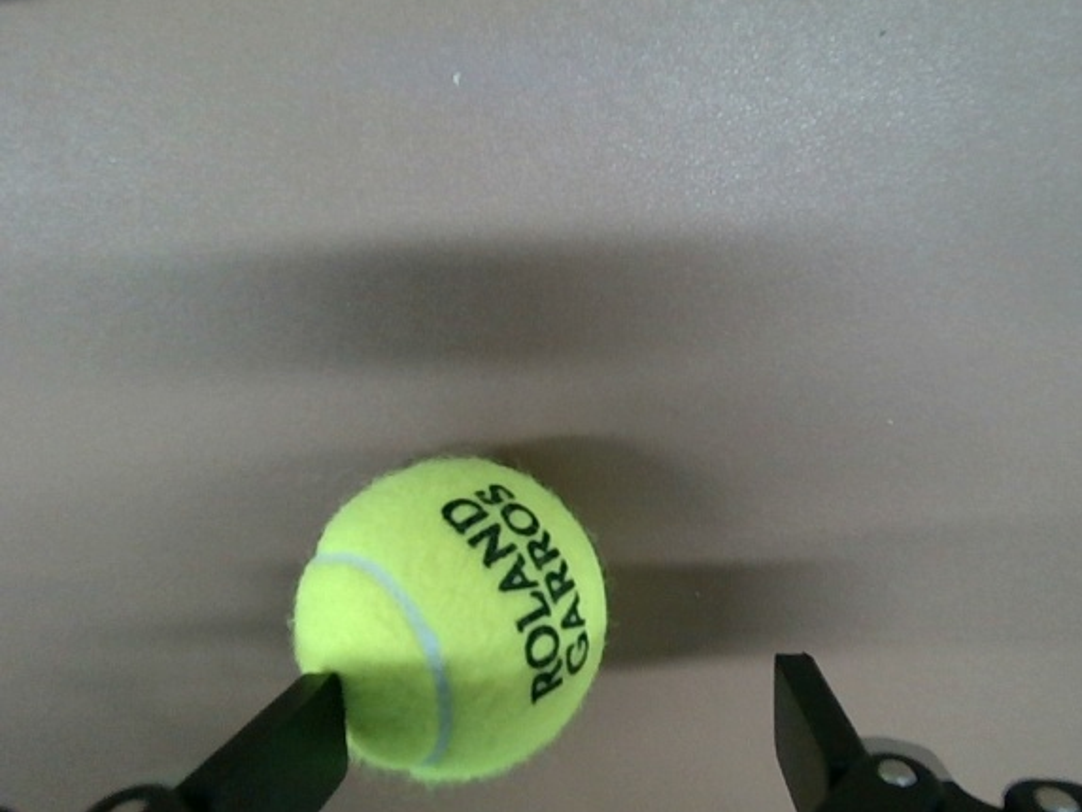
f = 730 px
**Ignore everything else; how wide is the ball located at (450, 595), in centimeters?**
5.7 cm

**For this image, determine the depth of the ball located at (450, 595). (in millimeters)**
137 mm

